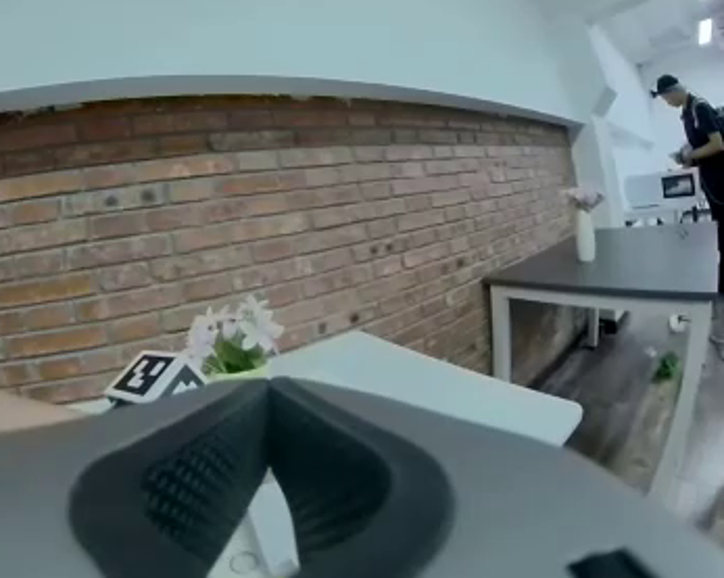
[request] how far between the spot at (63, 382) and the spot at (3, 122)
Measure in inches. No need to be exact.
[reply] 25 inches
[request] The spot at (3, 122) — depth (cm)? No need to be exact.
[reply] 33 centimeters
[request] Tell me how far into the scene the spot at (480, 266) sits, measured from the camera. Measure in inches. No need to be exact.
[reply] 55 inches
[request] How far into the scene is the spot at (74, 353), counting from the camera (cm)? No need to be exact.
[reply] 52 centimeters
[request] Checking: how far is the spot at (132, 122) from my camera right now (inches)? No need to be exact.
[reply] 21 inches
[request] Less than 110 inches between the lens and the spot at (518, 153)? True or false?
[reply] true
